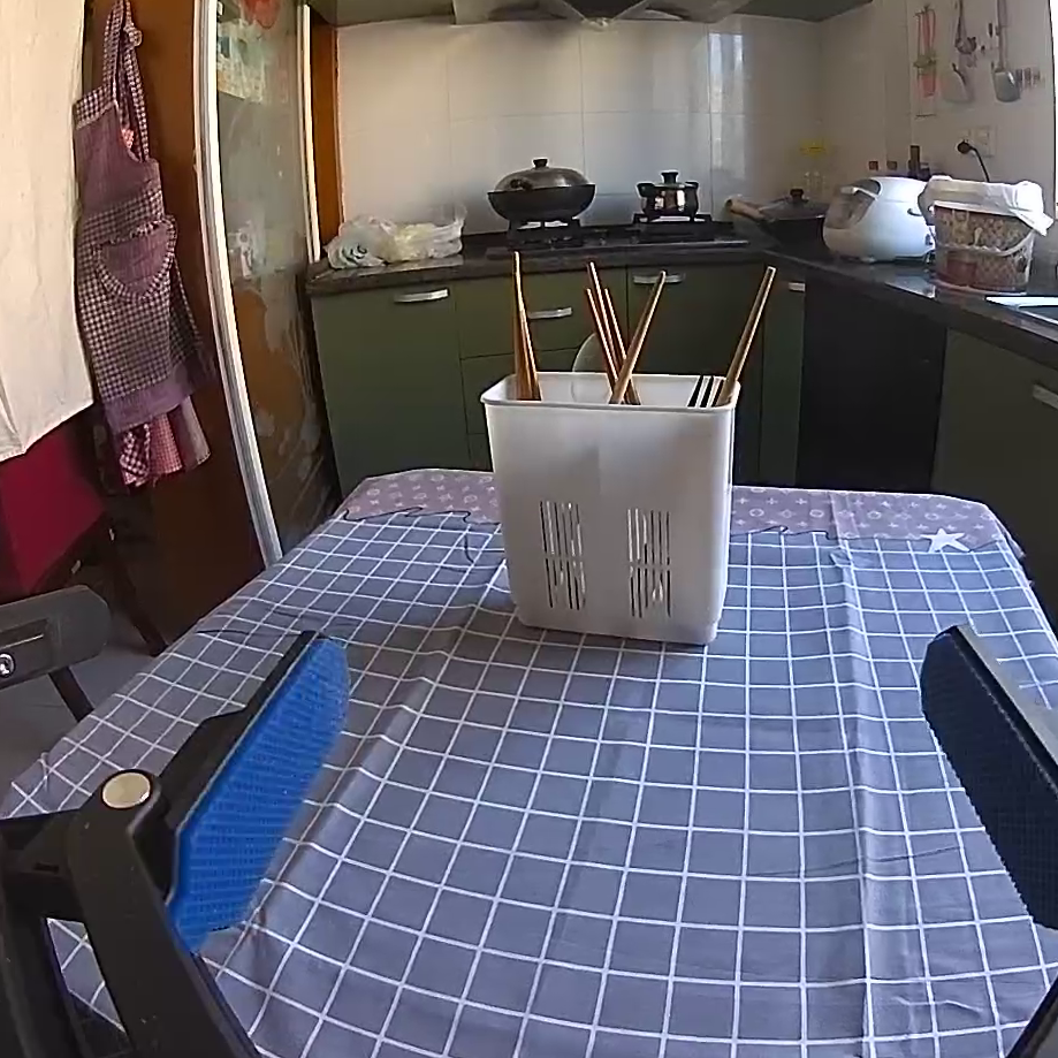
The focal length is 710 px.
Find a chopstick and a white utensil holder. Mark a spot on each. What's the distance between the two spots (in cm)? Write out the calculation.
Chopstick: pixel (622, 365), depth ≈ 43.4 cm
White utensil holder: pixel (609, 494), depth ≈ 40.2 cm
Difference across the image ≈ 7.7 cm
Depth difference = 43.4 - 40.2 = 3.2 cm
Straight-line distance = sqrt(difference across the image^2 + depth difference^2) = sqrt(7.7^2 + 3.2^2) = 8.3 cm
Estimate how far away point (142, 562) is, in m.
1.429
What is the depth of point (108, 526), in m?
1.325
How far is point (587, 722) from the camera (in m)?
0.370
